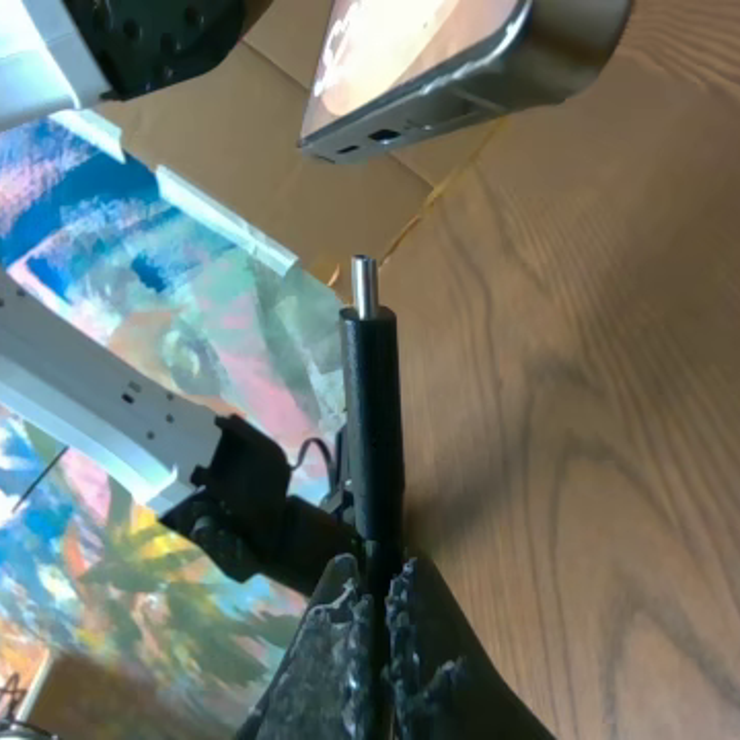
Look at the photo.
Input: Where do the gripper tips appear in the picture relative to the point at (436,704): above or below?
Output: above
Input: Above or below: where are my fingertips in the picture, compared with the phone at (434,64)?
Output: below
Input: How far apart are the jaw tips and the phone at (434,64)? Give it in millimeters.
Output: 71
